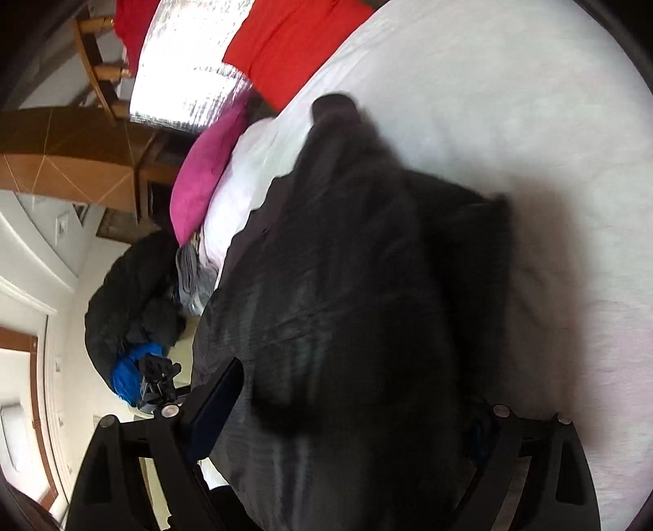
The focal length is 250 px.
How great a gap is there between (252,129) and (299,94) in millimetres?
216

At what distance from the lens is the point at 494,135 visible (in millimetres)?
78

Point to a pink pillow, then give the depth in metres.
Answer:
(204, 180), 0.503 metres

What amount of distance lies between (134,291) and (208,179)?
1.745 feet

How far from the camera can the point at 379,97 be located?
15.8cm

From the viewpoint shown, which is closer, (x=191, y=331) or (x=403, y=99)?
(x=403, y=99)

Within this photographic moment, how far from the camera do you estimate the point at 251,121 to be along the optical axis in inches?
25.55

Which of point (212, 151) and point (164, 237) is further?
point (164, 237)

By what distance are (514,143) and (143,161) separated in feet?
3.737

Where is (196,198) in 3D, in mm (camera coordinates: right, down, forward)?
(-356, -236, 571)

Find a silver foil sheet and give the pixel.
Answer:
[192, 74]

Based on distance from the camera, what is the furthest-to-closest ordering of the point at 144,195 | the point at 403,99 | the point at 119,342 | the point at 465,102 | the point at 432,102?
the point at 144,195, the point at 119,342, the point at 403,99, the point at 432,102, the point at 465,102

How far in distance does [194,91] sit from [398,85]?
918 millimetres

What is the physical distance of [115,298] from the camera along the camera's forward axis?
0.685 metres

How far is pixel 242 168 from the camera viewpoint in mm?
501

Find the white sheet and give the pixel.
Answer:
(531, 102)

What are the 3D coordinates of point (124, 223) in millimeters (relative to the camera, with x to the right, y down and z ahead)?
(-3702, -1142, 3264)

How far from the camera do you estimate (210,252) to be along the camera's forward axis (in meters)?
0.753

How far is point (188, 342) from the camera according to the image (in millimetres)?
819

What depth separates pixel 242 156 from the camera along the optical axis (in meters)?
0.505
